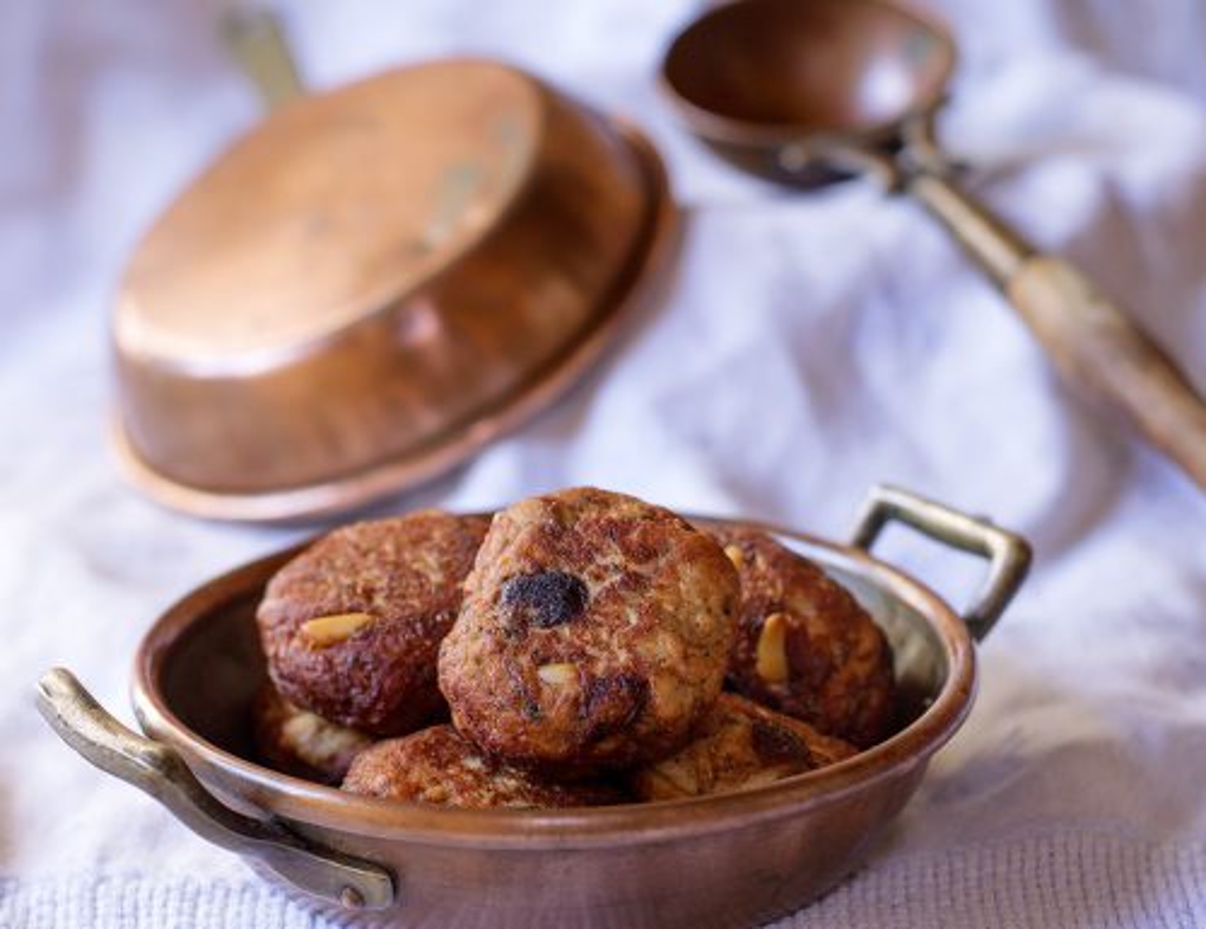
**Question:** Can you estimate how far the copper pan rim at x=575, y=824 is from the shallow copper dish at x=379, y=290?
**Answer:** Approx. 273 millimeters.

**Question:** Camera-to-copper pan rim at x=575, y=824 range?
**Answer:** Approx. 405 millimeters.

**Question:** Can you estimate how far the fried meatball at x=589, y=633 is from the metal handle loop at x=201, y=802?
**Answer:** Approx. 70 millimeters.

